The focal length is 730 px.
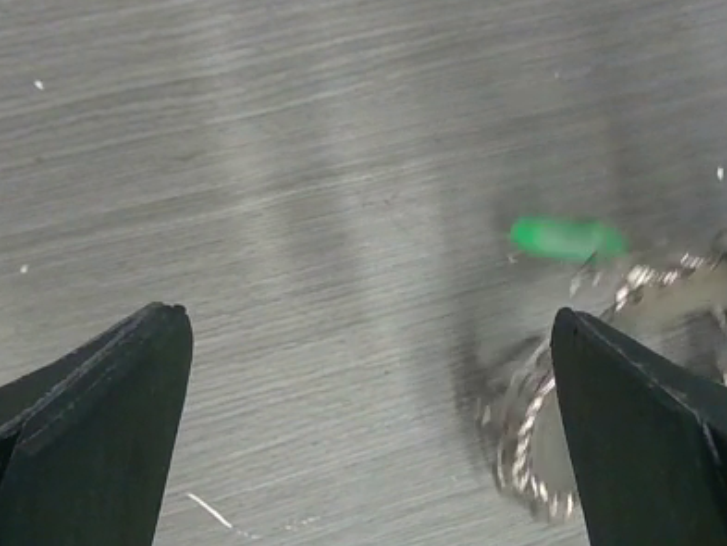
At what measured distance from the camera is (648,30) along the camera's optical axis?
325mm

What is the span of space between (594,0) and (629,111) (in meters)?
0.053

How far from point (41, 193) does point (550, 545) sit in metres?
0.271

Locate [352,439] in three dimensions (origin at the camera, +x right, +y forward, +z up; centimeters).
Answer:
(-0.5, 31.9, -7.2)

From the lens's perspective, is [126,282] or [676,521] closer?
[676,521]

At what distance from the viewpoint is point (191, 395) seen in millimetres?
305

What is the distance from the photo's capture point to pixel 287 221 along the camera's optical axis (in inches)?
11.99

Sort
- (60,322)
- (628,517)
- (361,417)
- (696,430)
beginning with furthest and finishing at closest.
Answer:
(361,417)
(60,322)
(628,517)
(696,430)

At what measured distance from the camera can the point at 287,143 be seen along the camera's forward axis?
0.988 feet

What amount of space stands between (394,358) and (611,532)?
0.207 meters

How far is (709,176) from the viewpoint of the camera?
1.108ft

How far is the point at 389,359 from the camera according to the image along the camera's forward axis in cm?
31.9

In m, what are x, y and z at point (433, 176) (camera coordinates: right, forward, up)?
(0.031, 0.314, 0.042)

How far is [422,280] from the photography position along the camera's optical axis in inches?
12.50

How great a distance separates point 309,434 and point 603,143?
0.605 ft

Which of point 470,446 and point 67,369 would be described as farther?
point 470,446

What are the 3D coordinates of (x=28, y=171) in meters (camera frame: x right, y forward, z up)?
(-0.131, 0.285, 0.040)

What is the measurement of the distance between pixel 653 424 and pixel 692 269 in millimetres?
204

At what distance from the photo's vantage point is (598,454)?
0.119 metres

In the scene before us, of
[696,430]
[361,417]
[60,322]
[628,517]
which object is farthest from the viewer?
[361,417]

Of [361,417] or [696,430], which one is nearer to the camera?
[696,430]

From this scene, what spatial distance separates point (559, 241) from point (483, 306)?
0.150 ft

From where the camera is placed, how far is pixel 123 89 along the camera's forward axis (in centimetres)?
28.7
